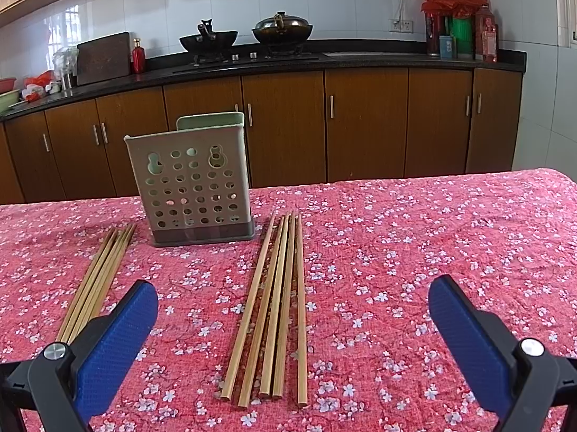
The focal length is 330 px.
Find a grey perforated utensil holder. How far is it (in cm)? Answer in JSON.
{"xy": [190, 174], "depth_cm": 34.6}
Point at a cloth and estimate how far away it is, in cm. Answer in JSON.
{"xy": [390, 429], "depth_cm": 16.7}
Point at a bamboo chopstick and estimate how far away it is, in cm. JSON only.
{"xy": [263, 252], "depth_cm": 35.5}
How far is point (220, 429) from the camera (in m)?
0.172
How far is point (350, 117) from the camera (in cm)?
153.1
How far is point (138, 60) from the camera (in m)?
1.780
